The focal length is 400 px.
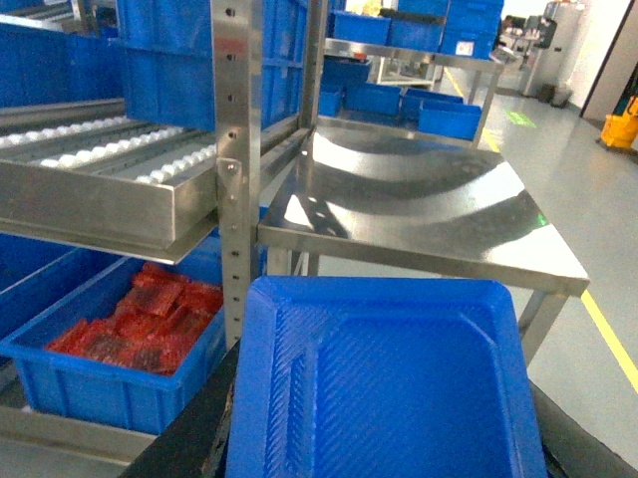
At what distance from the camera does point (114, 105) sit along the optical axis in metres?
1.025

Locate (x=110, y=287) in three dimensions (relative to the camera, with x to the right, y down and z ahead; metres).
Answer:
(-0.547, 0.098, 1.006)

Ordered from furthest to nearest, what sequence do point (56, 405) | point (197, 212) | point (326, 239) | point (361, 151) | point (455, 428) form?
1. point (361, 151)
2. point (56, 405)
3. point (326, 239)
4. point (197, 212)
5. point (455, 428)

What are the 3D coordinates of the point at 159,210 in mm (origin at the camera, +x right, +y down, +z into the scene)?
(-197, -44, 468)

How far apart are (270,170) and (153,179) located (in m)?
0.239

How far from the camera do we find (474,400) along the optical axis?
0.202ft

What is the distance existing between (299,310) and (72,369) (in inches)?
31.57

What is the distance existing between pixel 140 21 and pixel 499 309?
40.13 inches

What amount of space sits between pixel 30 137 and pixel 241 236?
0.437m

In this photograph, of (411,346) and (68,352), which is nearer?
(411,346)

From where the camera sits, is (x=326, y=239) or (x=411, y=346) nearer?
(x=411, y=346)

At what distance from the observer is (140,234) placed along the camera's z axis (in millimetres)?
482

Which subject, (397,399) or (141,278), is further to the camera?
(141,278)

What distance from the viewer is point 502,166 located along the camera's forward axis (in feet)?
3.475

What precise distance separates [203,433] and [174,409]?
76.3cm

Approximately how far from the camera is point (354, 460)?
6.1 centimetres

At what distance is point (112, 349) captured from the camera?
2.796 feet

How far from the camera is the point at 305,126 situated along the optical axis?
3.813ft

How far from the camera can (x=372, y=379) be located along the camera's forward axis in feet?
0.208

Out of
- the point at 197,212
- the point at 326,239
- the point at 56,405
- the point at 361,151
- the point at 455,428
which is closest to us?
the point at 455,428

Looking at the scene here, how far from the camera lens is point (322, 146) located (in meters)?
1.040

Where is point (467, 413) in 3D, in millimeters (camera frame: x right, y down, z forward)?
(21, 25, 61)

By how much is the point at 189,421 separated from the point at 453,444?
4.1 centimetres
